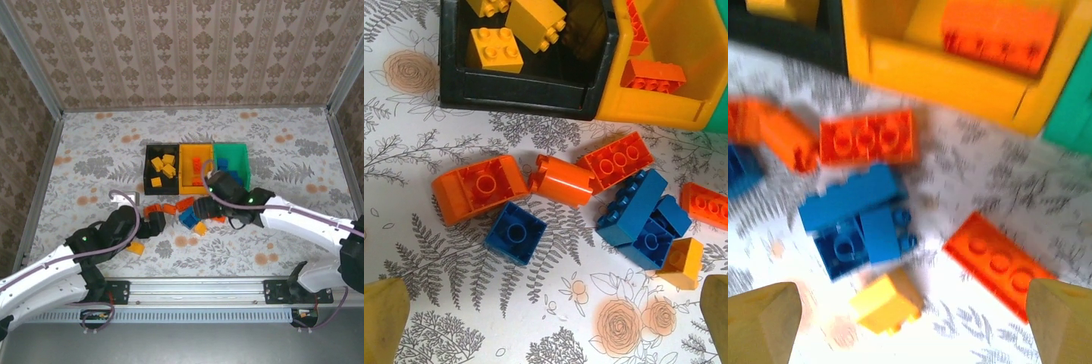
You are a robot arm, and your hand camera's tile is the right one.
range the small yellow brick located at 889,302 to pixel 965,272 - 5 cm.
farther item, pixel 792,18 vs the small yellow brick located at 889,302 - Pixel 792,18.
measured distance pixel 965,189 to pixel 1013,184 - 3 cm.
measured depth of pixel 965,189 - 19 cm.
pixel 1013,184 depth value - 19 cm.
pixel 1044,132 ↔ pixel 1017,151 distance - 4 cm.
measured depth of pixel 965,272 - 19 cm.
